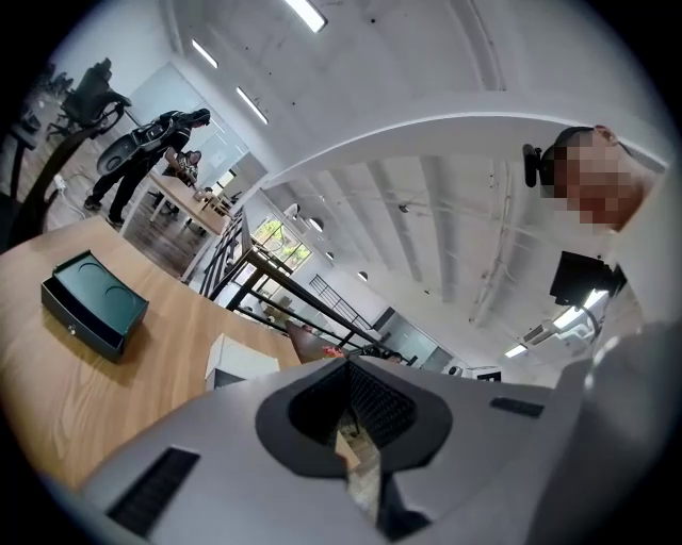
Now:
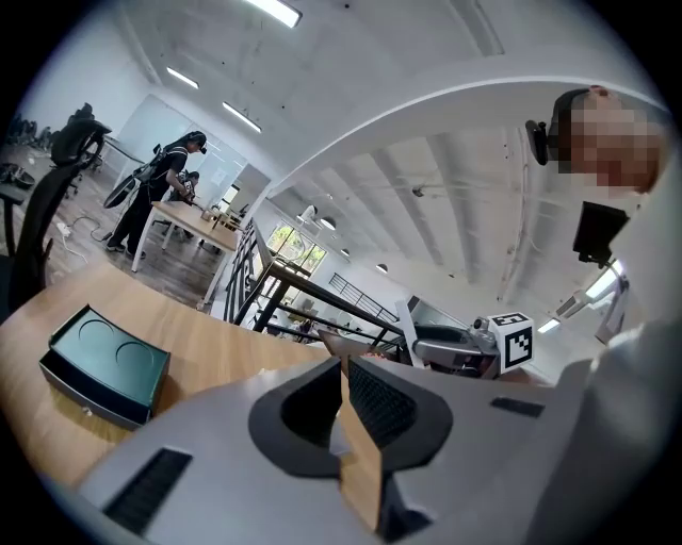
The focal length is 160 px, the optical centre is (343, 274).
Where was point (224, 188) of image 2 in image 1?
[221, 172]
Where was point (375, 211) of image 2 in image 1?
[364, 219]
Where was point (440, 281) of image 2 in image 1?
[416, 296]
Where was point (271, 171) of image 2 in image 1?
[269, 164]
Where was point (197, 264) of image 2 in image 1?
[181, 242]
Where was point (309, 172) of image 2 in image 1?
[306, 172]
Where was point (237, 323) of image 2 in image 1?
[210, 298]
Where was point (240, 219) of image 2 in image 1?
[230, 205]
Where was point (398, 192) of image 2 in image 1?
[387, 205]
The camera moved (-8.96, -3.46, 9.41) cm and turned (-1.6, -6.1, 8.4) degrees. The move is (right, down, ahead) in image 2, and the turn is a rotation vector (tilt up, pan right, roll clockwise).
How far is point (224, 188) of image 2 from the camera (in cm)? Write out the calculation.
Same point in image 1: (221, 172)
Lens distortion: too large to triangulate
Depth by eye ≈ 363.7 cm
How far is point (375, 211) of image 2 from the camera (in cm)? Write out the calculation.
Same point in image 1: (364, 219)
Lens distortion: small
With the camera's turn undone = (364, 219) rotated by (1.6, 6.1, -8.4) degrees = (373, 209)
Disparity in x = 373 - 375 = -2 px, too small to triangulate
Depth by eye ≈ 475.9 cm
